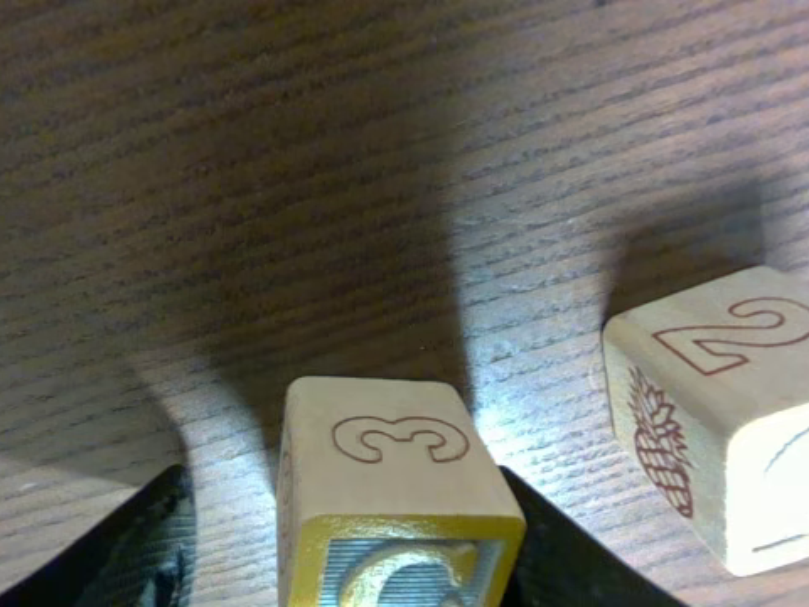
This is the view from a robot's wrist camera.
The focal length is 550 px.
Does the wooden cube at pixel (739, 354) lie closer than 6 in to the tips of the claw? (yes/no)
Yes

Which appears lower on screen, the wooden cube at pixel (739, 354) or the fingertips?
The fingertips

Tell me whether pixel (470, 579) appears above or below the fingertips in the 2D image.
Below

